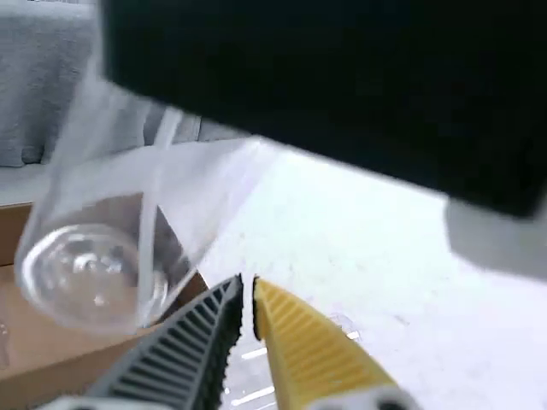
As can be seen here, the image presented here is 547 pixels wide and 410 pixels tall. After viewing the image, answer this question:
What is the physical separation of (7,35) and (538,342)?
46.3 cm

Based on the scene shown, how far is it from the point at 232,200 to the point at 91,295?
192 millimetres

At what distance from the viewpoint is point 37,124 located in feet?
1.186

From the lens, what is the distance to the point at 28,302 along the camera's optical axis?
0.277m

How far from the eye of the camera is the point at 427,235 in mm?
440

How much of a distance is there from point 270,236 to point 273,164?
173 mm

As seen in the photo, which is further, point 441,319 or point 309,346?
point 441,319

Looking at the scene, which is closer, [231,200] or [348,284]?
[348,284]

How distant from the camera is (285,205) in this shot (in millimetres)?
449

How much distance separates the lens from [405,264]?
384 millimetres

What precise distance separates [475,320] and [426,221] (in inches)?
6.25

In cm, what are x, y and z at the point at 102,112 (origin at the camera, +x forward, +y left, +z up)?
(39.4, 17.6, 9.5)

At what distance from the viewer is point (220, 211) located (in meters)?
0.419

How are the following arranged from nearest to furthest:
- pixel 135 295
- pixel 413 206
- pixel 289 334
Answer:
pixel 289 334, pixel 135 295, pixel 413 206

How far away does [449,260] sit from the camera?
404mm

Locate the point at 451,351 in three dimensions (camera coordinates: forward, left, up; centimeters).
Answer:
(29.5, -13.5, -11.1)

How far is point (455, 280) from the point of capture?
374 mm

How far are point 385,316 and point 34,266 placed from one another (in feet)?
0.916

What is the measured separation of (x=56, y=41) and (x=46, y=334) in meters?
0.215

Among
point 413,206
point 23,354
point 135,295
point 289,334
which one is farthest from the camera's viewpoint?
point 413,206

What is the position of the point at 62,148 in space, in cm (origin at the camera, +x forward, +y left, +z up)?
(40.9, 22.4, 6.1)

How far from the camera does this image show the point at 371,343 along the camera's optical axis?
0.293 m

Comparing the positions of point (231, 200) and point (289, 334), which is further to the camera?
point (231, 200)
